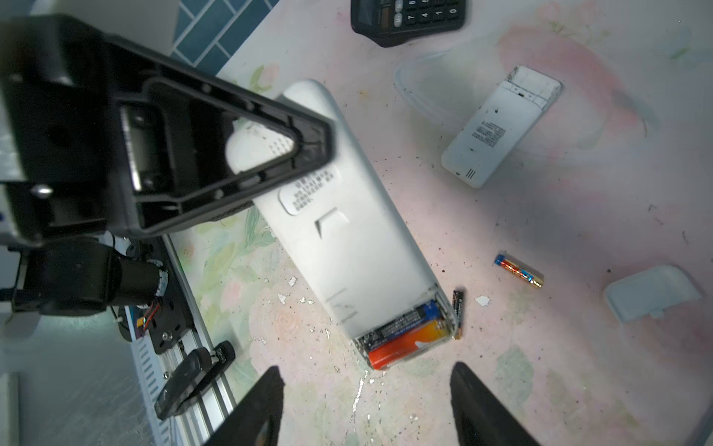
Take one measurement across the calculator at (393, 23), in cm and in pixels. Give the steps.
Real size ~ 14.2 cm
Opposite edges: (351, 23), (463, 23)
Size in pixels = 463 - 351 = 112 px
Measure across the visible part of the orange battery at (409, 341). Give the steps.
Real size ~ 3.8 cm
Opposite edges: (370, 361), (444, 325)
Size in pixels = sqrt((444 - 370)**2 + (361 - 325)**2) = 82 px
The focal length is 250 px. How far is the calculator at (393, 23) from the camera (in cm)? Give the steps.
Distance = focal length * real size / size in pixels = 250 * 14.2 / 112 = 31.7 cm
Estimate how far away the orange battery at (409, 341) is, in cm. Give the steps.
Distance = focal length * real size / size in pixels = 250 * 3.8 / 82 = 11.6 cm
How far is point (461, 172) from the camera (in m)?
0.270
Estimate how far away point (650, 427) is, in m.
0.194
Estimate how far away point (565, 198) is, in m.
0.245
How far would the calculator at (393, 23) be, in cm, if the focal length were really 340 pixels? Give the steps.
Distance = focal length * real size / size in pixels = 340 * 14.2 / 112 = 43.1 cm
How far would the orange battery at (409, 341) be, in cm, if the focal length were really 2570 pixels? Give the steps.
Distance = focal length * real size / size in pixels = 2570 * 3.8 / 82 = 119.1 cm
